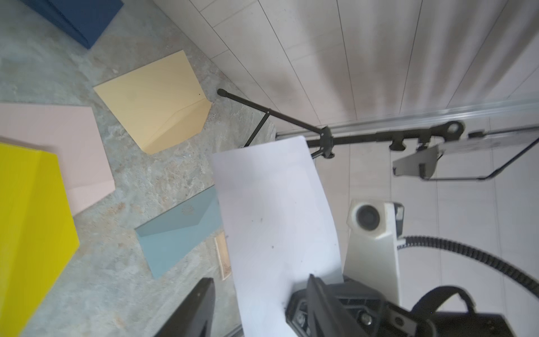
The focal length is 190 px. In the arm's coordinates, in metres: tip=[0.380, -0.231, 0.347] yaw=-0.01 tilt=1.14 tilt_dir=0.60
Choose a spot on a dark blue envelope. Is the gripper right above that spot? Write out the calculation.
Dark blue envelope: pixel (73, 20)
Where the gripper would land: (59, 229)
Gap right in the image ≈ 0.002 m
Gap up in the image ≈ 0.275 m
Image right, in the arm's axes = (cos(yaw), sin(yaw)) = (cos(-0.01), sin(-0.01)) = (1.000, -0.010)
Image up, in the arm's axes = (-sin(yaw), cos(yaw)) = (0.010, 1.000)
Move = gap right × image right + gap up × image up = 0.002 × (1.000, -0.010) + 0.275 × (0.010, 1.000) = (0.005, 0.275) m
Target = tip + move = (0.380, -0.231) + (0.005, 0.275) = (0.385, 0.044) m
Length of the move = √(0.005² + 0.275²) = 0.275 m
Lined up (within 0.02 m)? 0.275 ≥ 0.02, so no
